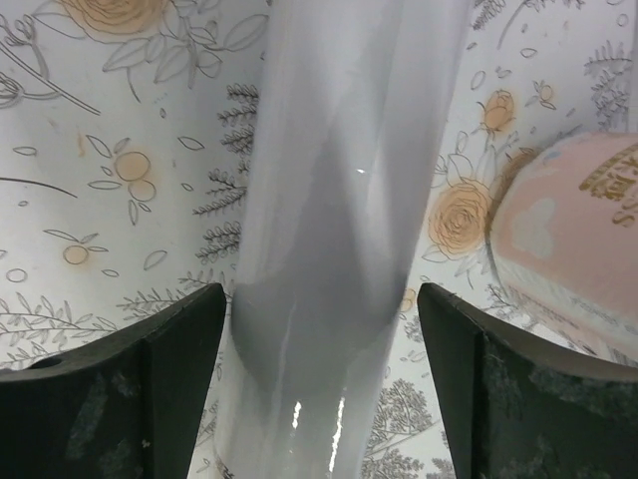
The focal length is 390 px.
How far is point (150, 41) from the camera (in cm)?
14.2
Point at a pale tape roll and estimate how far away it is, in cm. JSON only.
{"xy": [558, 230], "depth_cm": 17.3}
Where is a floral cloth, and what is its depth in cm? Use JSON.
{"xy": [100, 210], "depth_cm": 15.3}
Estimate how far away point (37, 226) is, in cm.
14.8
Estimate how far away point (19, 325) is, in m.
0.16
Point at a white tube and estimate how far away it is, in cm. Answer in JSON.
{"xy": [328, 200], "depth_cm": 11.5}
